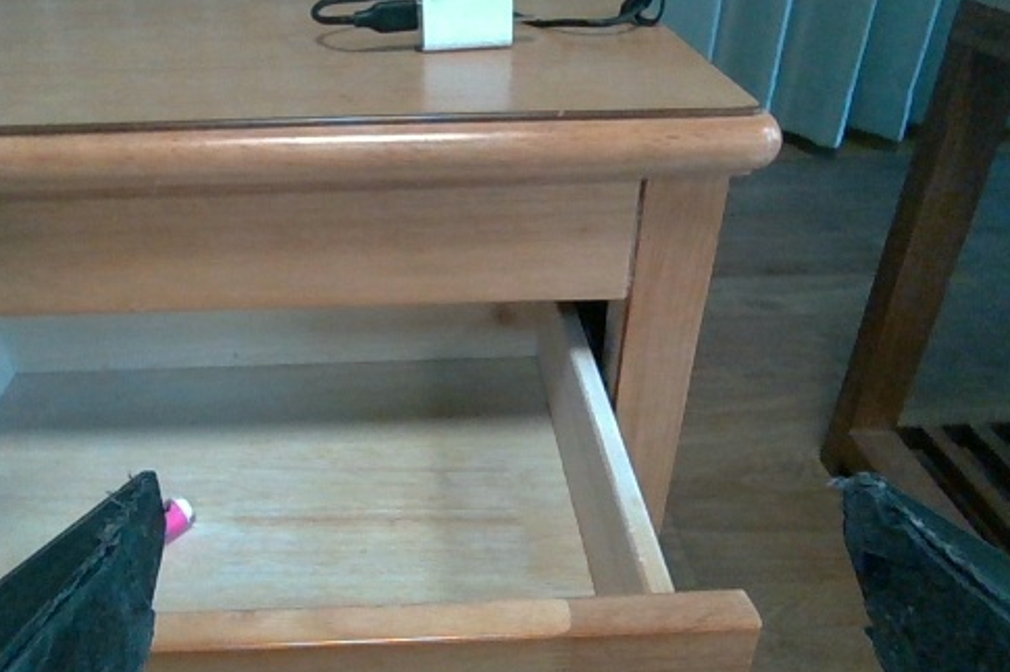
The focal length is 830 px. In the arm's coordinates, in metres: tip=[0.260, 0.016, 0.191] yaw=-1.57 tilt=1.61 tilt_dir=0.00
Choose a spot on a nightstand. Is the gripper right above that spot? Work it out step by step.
Nightstand: pixel (692, 277)
Where the gripper would land: below the picture
Error right in the picture ~ 0.113 m
Error up in the picture ~ 0.267 m
Picture right, in the arm's axes = (cos(yaw), sin(yaw)) = (cos(-1.57), sin(-1.57)) = (0.001, -1.000)
Picture up, in the arm's axes = (-sin(yaw), cos(yaw)) = (1.000, 0.001)
Move = error right * picture right + error up * picture up = 0.113 * (0.001, -1.000) + 0.267 * (1.000, 0.001) = (0.267, -0.113) m
Goal = tip + move = (0.260, 0.016) + (0.267, -0.113) = (0.527, -0.097) m
Length of the move = sqrt(0.267**2 + (-0.113)**2) = 0.290 m
Lined up (within 0.02 m)? 0.290 >= 0.02, so no
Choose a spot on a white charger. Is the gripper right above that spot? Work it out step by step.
White charger: pixel (463, 7)
Where the gripper would land: below the picture
Error right in the picture ~ 0.013 m
Error up in the picture ~ 0.368 m
Picture right, in the arm's axes = (cos(yaw), sin(yaw)) = (cos(-1.57), sin(-1.57)) = (0.001, -1.000)
Picture up, in the arm's axes = (-sin(yaw), cos(yaw)) = (1.000, 0.001)
Move = error right * picture right + error up * picture up = 0.013 * (0.001, -1.000) + 0.368 * (1.000, 0.001) = (0.368, -0.013) m
Goal = tip + move = (0.260, 0.016) + (0.368, -0.013) = (0.628, 0.003) m
Length of the move = sqrt(0.368**2 + (-0.013)**2) = 0.368 m
Lined up (within 0.02 m)? 0.368 >= 0.02, so no
